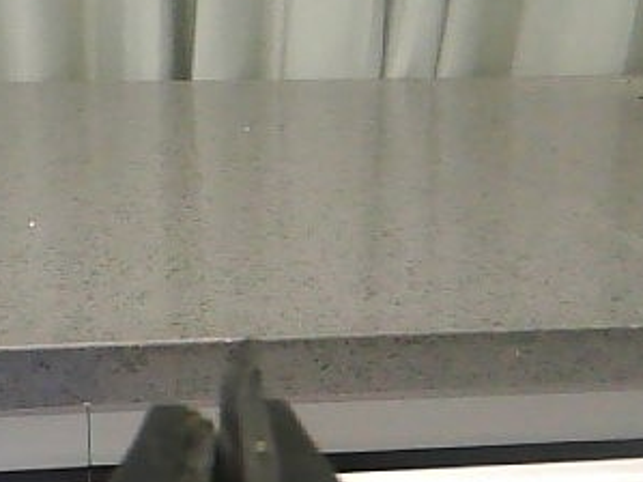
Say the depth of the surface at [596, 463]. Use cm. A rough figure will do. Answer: 67
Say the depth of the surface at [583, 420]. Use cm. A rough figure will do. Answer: 67
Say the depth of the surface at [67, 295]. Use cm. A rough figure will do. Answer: 64
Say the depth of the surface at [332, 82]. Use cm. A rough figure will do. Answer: 118
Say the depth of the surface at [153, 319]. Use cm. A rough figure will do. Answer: 62
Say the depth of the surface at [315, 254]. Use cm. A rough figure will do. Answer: 71
